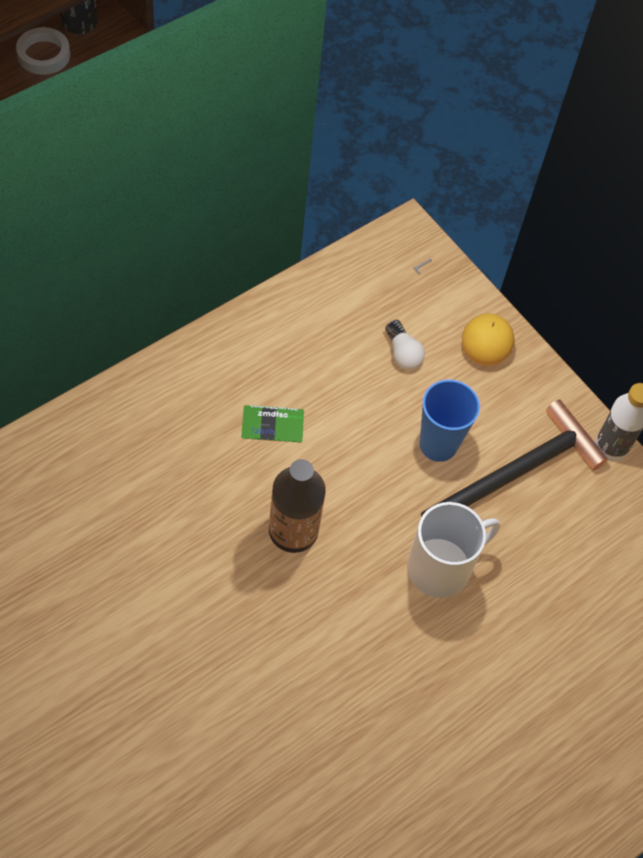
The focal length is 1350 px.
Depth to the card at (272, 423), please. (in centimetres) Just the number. 190
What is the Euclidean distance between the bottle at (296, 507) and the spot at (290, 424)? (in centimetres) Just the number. 23
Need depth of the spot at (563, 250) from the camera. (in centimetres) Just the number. 242
